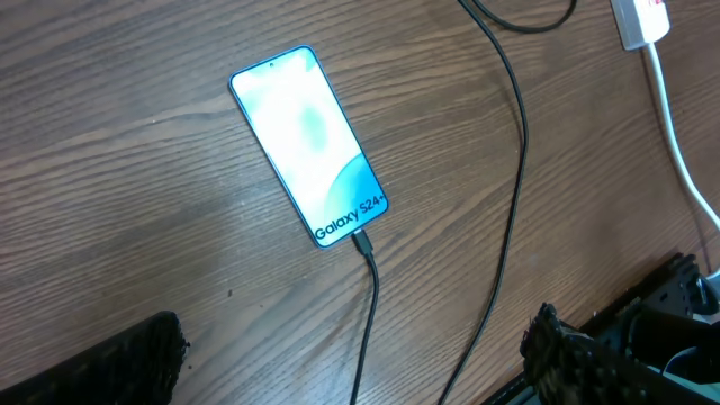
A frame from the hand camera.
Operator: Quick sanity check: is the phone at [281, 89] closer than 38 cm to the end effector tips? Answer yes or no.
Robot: Yes.
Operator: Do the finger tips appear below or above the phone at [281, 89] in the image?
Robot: Below.
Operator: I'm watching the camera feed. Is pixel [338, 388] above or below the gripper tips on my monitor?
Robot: Below.
